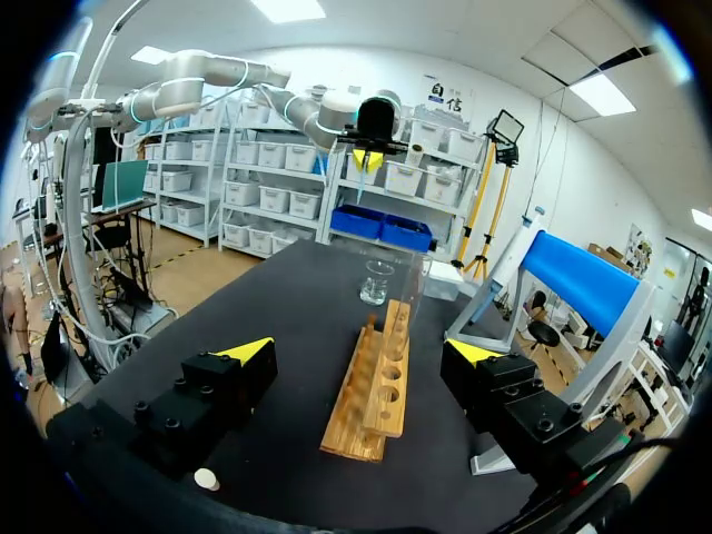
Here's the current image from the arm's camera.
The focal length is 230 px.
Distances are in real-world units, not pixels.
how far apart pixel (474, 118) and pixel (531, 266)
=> About 7.9 ft.
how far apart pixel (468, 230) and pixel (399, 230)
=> About 1.8 ft.
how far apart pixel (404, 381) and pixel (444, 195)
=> About 5.9 ft.
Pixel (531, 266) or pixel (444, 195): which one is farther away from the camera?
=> Pixel (444, 195).
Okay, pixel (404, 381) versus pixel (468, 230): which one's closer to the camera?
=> Pixel (404, 381).
